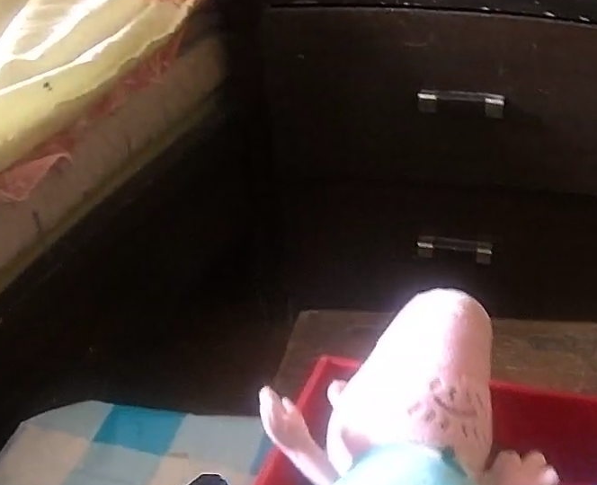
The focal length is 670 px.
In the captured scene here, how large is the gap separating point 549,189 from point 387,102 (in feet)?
0.670

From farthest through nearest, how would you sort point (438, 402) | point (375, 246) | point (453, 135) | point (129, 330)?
1. point (375, 246)
2. point (453, 135)
3. point (129, 330)
4. point (438, 402)

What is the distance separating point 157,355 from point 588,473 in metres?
0.459

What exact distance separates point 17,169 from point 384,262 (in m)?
0.496

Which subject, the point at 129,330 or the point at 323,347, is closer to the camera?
the point at 323,347

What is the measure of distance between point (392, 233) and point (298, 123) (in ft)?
0.575

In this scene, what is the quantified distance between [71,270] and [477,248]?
47.2cm

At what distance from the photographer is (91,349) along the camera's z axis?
555 mm

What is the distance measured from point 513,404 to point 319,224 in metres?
0.530

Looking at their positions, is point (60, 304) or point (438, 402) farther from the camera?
point (60, 304)

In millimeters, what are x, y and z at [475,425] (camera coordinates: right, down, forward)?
(73, 76, 265)

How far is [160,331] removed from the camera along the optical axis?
67.9 centimetres

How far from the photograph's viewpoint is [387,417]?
0.867ft

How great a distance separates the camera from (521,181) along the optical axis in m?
0.718

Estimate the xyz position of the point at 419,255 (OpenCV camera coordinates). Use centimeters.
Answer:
(14.7, 1.5, 81.3)

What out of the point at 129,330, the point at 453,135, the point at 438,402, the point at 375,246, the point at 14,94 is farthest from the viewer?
the point at 375,246

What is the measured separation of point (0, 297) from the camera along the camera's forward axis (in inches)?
18.22

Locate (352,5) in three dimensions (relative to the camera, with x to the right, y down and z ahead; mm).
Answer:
(51, -259, 703)

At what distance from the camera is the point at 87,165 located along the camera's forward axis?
54.9 cm

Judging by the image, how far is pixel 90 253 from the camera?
0.559 m

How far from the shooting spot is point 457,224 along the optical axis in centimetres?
77.8

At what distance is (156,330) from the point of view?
0.668 m
